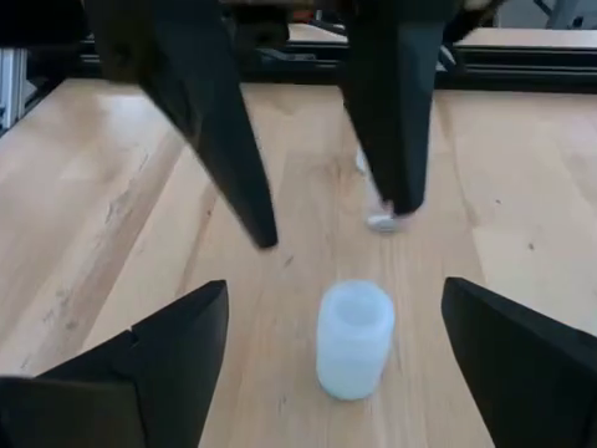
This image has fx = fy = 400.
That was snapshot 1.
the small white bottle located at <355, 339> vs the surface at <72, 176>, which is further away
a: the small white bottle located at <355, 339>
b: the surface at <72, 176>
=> b
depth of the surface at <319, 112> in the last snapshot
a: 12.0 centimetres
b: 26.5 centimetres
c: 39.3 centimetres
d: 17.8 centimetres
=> c
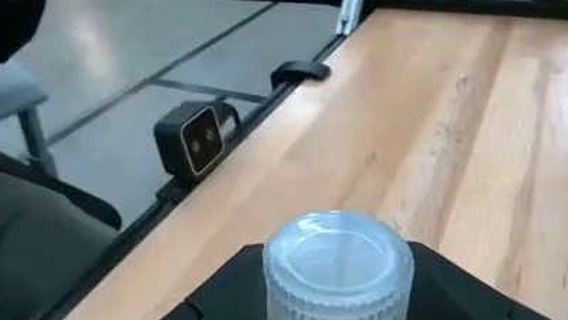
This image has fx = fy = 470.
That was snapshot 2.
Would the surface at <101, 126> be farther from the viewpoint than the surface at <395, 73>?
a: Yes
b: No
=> a
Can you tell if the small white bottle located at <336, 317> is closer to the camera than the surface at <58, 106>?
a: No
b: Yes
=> b
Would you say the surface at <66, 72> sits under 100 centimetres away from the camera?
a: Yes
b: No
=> b
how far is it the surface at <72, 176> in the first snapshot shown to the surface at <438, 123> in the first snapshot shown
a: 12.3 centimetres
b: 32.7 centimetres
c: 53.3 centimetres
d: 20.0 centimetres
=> b
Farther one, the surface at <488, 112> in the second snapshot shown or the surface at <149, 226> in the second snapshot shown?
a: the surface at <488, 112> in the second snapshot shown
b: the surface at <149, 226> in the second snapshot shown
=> a
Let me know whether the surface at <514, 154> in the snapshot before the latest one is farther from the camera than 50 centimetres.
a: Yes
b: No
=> b
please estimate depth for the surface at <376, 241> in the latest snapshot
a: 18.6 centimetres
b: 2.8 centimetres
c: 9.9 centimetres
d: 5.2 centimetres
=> c
